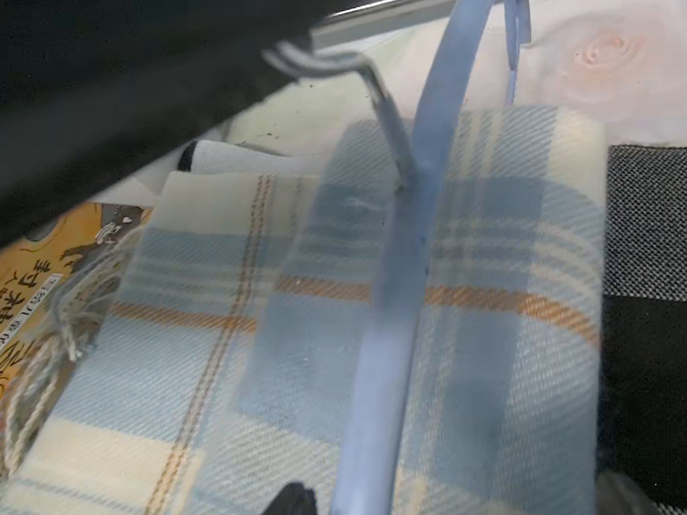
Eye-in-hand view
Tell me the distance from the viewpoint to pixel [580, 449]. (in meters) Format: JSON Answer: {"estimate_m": 0.153}
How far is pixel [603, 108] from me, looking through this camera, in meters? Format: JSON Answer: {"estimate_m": 0.248}
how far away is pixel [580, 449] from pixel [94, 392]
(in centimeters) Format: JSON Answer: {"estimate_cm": 23.8}
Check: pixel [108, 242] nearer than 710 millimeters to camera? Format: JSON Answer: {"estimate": true}
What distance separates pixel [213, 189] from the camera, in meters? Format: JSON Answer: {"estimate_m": 0.299}
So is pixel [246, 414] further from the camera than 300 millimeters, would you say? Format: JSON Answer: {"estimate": false}
